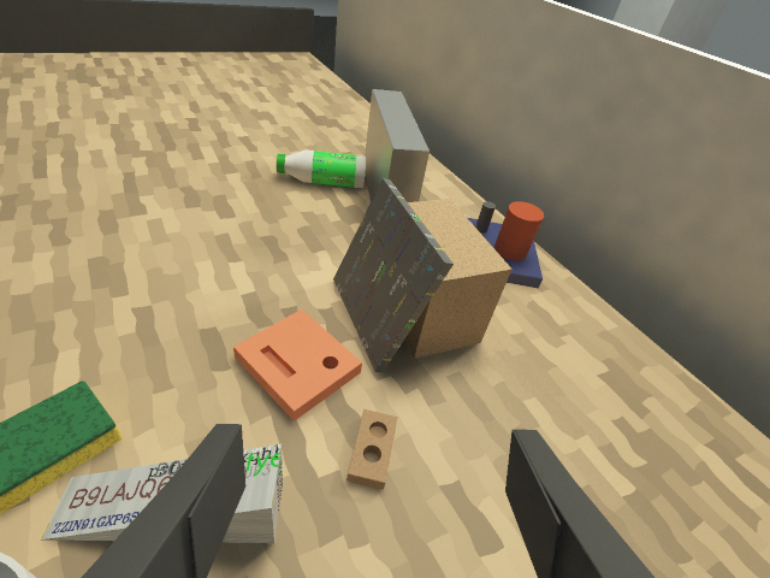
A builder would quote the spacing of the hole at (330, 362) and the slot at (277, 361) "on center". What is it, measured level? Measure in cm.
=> 5
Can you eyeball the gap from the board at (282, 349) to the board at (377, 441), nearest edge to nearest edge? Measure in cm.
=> 4
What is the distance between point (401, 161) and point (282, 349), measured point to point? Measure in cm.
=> 28
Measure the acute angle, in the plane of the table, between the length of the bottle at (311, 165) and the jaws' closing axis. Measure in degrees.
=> 3
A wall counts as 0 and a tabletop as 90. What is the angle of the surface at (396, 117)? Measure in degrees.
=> 90
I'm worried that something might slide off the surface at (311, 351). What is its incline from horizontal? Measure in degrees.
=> 0
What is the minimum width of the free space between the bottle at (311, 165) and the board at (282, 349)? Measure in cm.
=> 29
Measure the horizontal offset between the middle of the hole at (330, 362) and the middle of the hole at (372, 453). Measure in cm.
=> 10
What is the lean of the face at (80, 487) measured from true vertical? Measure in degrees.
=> 68
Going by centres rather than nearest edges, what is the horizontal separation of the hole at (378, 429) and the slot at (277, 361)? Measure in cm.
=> 12
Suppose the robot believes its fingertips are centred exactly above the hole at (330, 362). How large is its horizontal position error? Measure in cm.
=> 22
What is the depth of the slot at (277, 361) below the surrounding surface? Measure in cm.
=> 1
